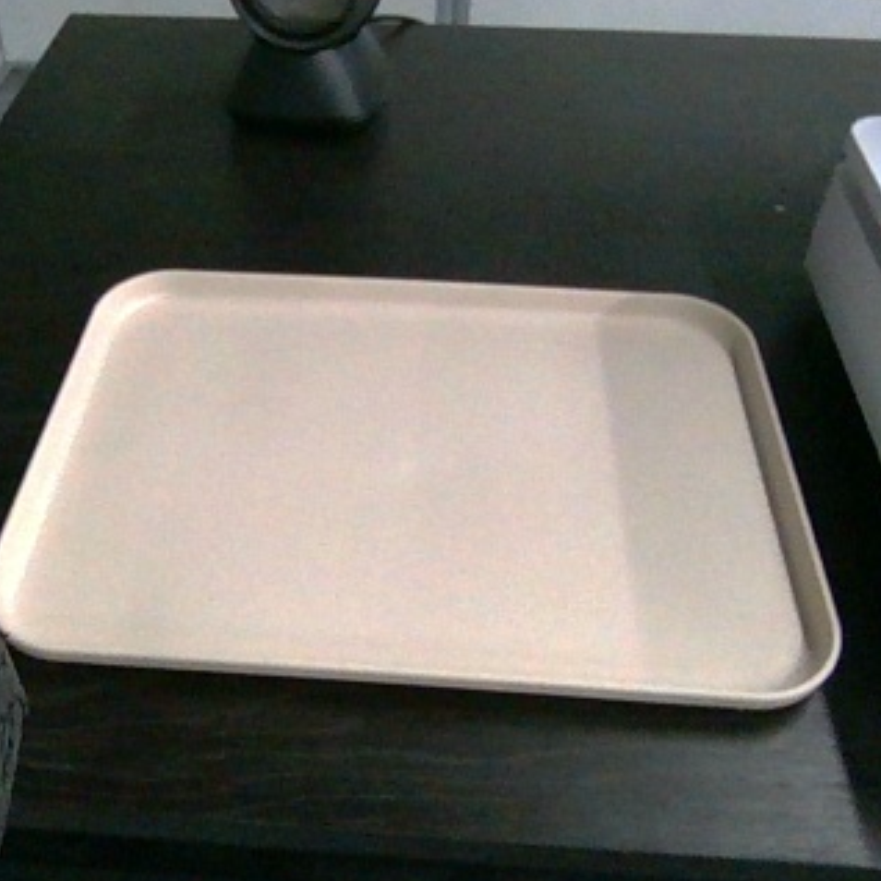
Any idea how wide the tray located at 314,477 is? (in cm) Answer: 30.3 cm
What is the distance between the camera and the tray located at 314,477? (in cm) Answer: 45.6 cm
